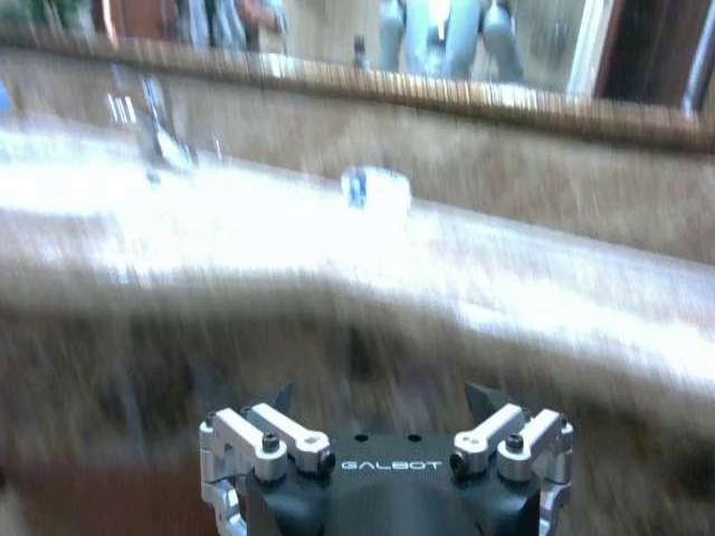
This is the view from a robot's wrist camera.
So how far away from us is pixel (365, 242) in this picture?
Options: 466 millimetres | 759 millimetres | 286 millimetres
466 millimetres
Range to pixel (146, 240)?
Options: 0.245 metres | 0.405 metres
0.405 metres
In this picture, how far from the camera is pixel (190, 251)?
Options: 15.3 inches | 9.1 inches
15.3 inches
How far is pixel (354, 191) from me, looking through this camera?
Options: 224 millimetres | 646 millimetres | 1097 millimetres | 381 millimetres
646 millimetres
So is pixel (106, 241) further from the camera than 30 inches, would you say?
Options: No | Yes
No
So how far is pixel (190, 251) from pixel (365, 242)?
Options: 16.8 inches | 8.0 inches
8.0 inches
